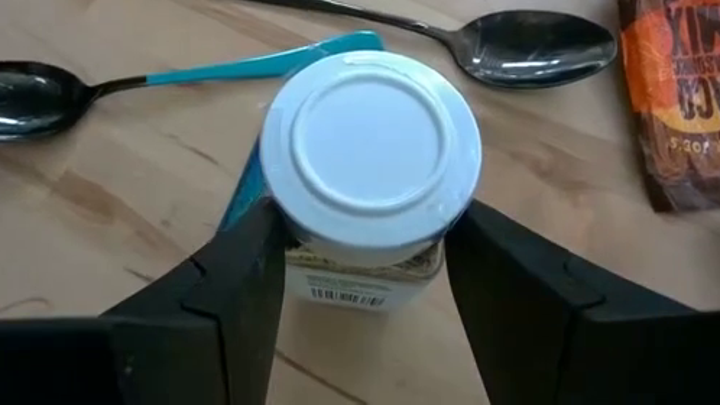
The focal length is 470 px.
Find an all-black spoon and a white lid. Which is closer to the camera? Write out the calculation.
All-black spoon: pixel (522, 49), depth ≈ 20.2 cm
White lid: pixel (370, 145), depth ≈ 9.4 cm
Comparison: 9.4 < 20.2
Closer to the camera: white lid
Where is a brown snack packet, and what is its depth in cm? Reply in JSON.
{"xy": [709, 96], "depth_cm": 20.6}
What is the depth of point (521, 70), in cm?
20.3
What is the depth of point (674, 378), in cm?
4.7
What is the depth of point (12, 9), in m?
0.24
